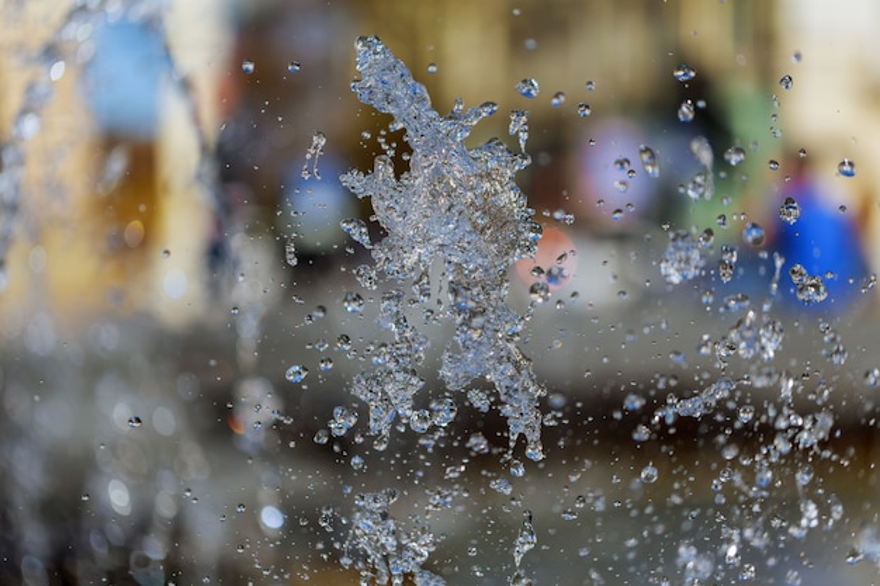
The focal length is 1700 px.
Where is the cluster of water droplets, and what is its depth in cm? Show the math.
Location: (454, 239)
Endpoints: (374, 37), (534, 458)
Size in the image = √((534 - 374)² + (458 - 37)²) = 450 px
True size ≈ 25.0 cm
Depth = focal length · true size / size in the image = 1700 · 25.0 / 450 = 94.4 cm
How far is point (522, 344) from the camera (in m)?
0.945
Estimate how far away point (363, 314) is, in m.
0.937
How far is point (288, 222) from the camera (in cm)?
94.4
